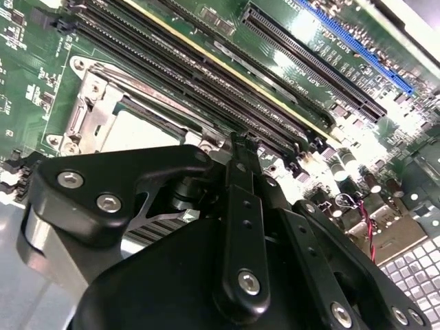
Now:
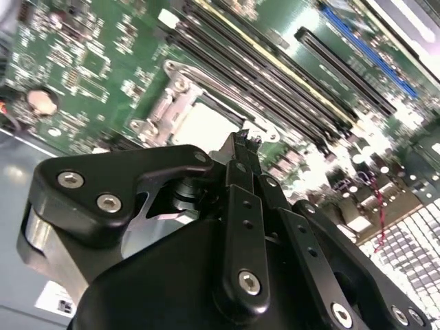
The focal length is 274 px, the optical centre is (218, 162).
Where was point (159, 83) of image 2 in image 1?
[70, 87]
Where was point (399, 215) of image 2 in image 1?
[398, 248]
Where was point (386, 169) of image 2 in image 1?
[378, 188]
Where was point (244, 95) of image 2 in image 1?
[180, 98]
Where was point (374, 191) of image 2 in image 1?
[362, 217]
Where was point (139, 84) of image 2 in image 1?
[45, 89]
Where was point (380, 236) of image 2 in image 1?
hidden
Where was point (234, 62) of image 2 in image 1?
[160, 55]
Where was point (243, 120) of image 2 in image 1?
[185, 131]
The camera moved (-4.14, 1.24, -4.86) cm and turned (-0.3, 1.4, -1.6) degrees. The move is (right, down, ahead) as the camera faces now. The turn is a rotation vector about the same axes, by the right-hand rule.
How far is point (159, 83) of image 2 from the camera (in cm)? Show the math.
Match in image 1: (70, 87)
Lens distortion: small
Without the rotation = (70, 87) rotated by (0.3, -1.4, 1.6) degrees = (63, 80)
Parallax in x = 63 − 159 = -96 px
Pixels from centre = 63 − 218 = -155 px
Depth = (focal length × move right − pixels from centre × move ahead) / parallax = (274 × (-4.14) − (-155) × (-4.86)) / (-96) = (-1134.36 − 753.3) / (-96) = -1887.66 / (-96) = 19.7 cm
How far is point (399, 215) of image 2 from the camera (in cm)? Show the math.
Match in image 1: (398, 248)
Lens distortion: small
Without the rotation = (398, 248) rotated by (0.3, -1.4, 1.6) degrees = (386, 250)
Parallax in y = 250 − 215 = 35 px
Pixels from centre = 250 − 162 = 88 px
Depth = (focal length × move down − pixels from centre × move ahead) / parallax = (274 × 1.24 − 88 × (-4.86)) / 35 = (339.76 − (-427.68)) / 35 = 767.44 / 35 = 21.9 cm
